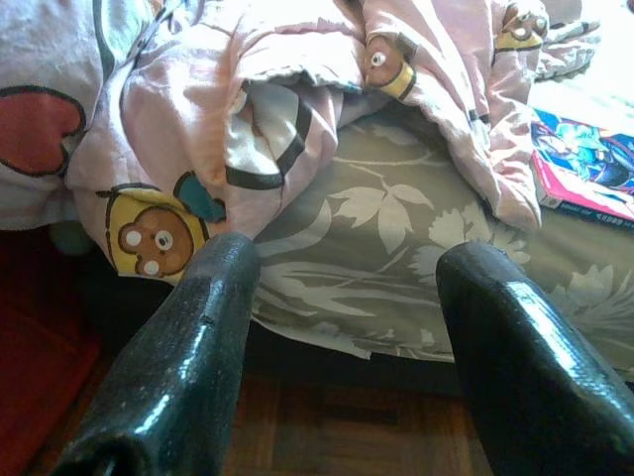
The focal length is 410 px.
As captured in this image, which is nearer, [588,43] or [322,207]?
[322,207]

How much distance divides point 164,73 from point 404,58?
19.3 centimetres

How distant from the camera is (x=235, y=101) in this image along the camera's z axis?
24.0cm

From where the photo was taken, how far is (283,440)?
1.960 feet

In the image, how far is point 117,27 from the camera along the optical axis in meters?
0.285

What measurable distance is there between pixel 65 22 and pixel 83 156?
8.5 centimetres

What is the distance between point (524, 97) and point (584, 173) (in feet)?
0.328

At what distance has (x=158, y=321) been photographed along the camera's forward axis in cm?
6.4

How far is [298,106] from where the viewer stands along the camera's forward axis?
27.7cm

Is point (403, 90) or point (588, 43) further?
point (588, 43)

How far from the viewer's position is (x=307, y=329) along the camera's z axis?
443 mm

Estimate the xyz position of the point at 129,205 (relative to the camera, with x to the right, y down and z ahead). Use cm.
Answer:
(-12.7, -2.1, 27.6)

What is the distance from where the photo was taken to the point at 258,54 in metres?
0.270

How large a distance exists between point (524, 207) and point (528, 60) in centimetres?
17.2

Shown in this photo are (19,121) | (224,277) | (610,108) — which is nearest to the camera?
(224,277)

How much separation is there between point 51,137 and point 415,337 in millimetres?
395

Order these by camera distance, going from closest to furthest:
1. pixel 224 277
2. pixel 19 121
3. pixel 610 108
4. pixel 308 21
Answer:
pixel 224 277 < pixel 19 121 < pixel 308 21 < pixel 610 108

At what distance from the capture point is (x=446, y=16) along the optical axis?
415 millimetres

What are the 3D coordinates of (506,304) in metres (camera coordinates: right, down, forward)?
(0.033, 0.012, 0.069)

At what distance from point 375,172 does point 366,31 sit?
126mm

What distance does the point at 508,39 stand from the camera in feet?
1.342

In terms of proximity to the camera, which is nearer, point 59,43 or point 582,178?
point 59,43

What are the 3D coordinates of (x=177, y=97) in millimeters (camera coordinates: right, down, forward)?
(-98, -101, 289)
